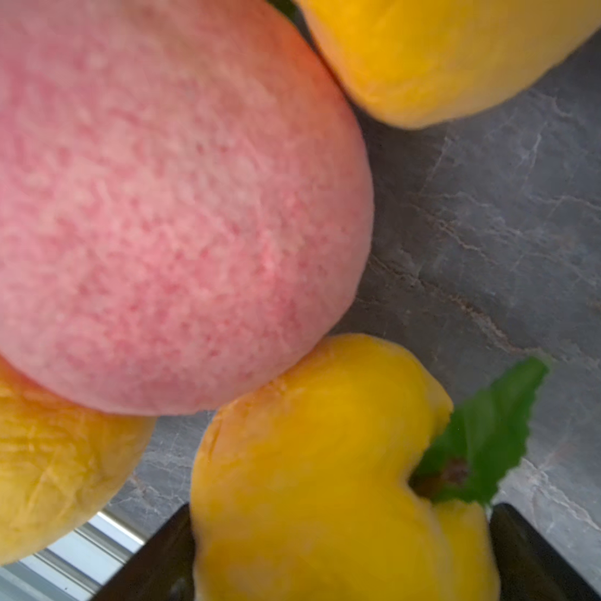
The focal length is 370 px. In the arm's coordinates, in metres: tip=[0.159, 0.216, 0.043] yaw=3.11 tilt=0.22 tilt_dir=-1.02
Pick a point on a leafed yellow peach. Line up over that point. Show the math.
Leafed yellow peach: at (308, 451)
Where the gripper would land: (342, 527)
Error right in the picture: about -0.006 m
Error up in the picture: about 0.029 m
Picture right, in the arm's axes = (cos(yaw), sin(yaw)) = (cos(3.11), sin(3.11)) = (-1.000, 0.032)
Picture up, in the arm's axes = (-sin(yaw), cos(yaw)) = (-0.032, -1.000)
Move = error right * picture right + error up * picture up = -0.006 * (-1.000, 0.032) + 0.029 * (-0.032, -1.000) = (0.005, -0.029) m
New position = tip + move = (0.159, 0.216) + (0.005, -0.029) = (0.164, 0.187) m
Length of the move = sqrt(0.005^2 + (-0.029)^2) = 0.029 m
Lined up to begin with (within 0.02 m)? 0.029 >= 0.02, so no
